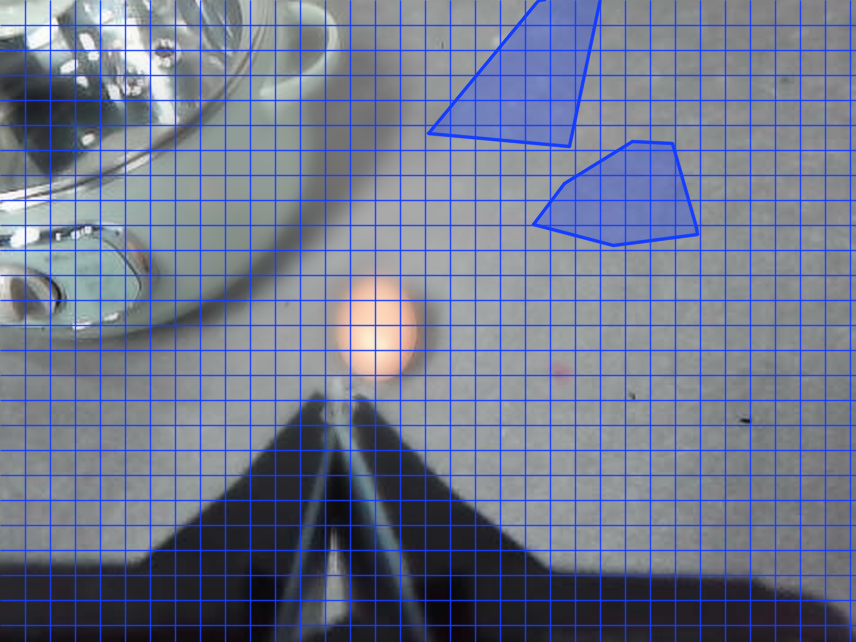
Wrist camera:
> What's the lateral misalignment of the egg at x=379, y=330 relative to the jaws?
Right 0.018 m.
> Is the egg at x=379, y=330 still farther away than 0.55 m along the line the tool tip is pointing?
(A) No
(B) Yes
(A) No
